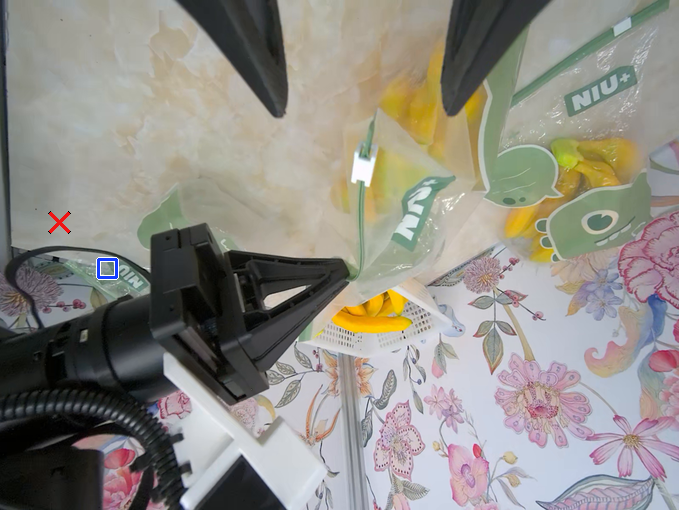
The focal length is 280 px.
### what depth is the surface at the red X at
About 451 mm.

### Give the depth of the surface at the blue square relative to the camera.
About 512 mm from the camera.

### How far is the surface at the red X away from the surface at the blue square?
approx 93 mm

